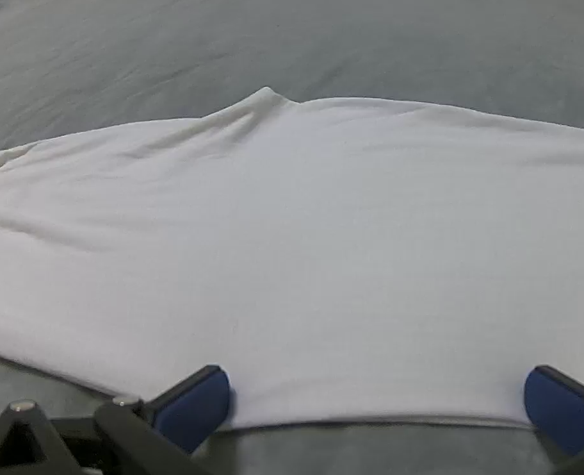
point (321, 441) or the trousers at (373, 236) nearer camera: point (321, 441)
point (458, 368) z distance from camera (centimetres): 14
Euclidean distance the bed at (309, 12) to the trousers at (373, 236) (centimetres): 32
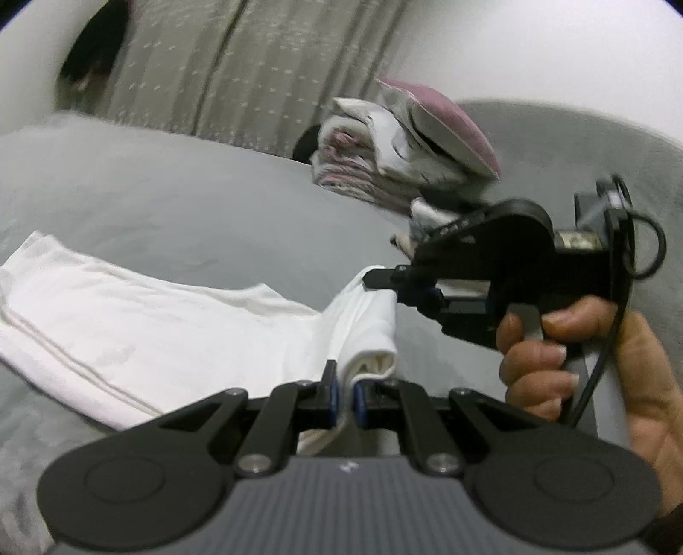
point (380, 129) or the grey bed at (171, 204) nearer camera: grey bed at (171, 204)
point (203, 257) z distance from camera (centimetres): 34
Euclidean distance point (202, 374) to the grey bed at (171, 204) (centimetres): 37
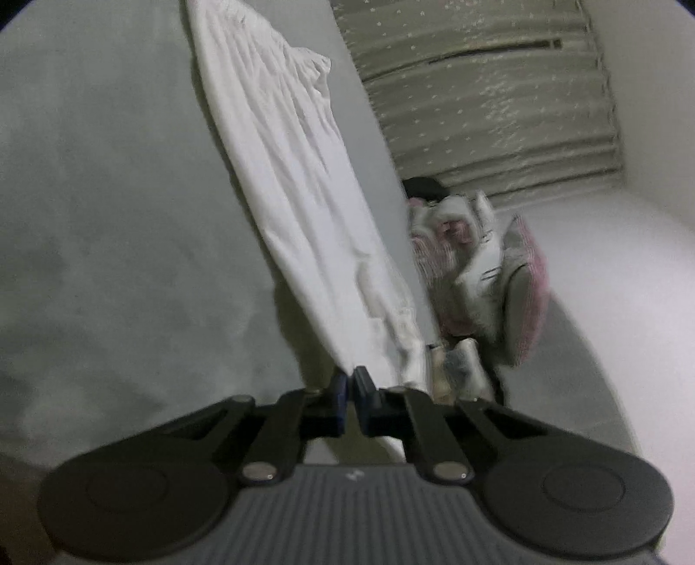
the white trousers at (300, 183) or the bed at (87, 217) nearer camera: bed
point (238, 71) z distance from camera (centimetres): 14
Euclidean distance point (554, 315) to the white trousers at (300, 183) (centimetres): 153
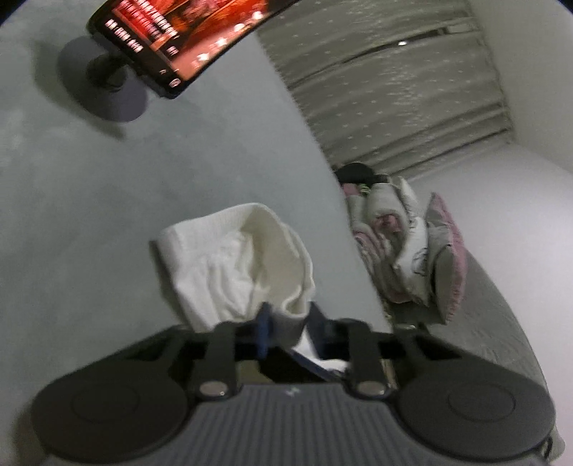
point (109, 133) or point (374, 260) nearer camera: point (109, 133)
point (383, 202) z distance from camera (centimetres): 125
Euclidean distance point (494, 131) to point (423, 103) (centimetres): 98
